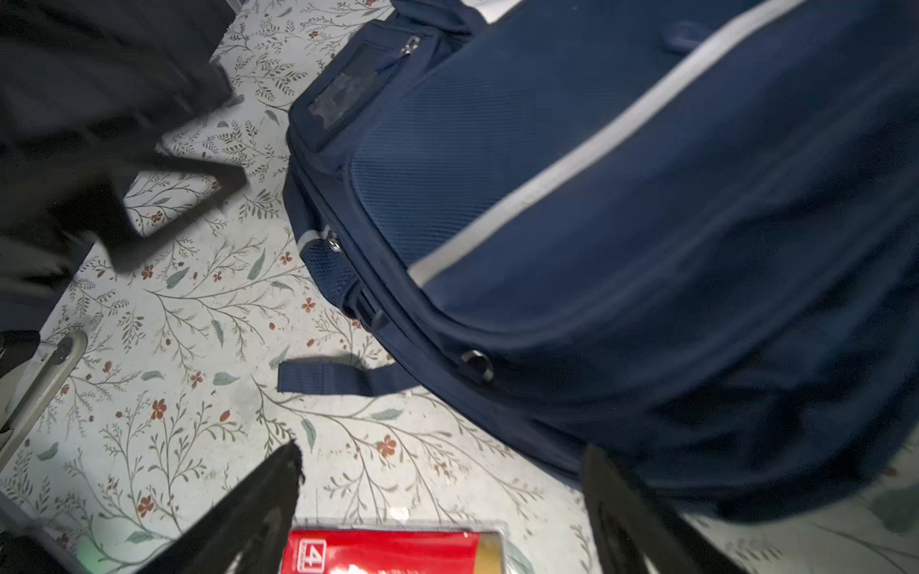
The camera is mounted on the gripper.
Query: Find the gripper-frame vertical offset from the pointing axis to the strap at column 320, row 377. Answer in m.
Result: Shift 0.104 m down.
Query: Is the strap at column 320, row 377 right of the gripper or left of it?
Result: Left, that's it.
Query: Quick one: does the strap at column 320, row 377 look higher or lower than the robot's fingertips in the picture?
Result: In the picture, the strap at column 320, row 377 appears higher than the robot's fingertips.
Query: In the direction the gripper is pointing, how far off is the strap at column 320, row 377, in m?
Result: 0.147 m or so.
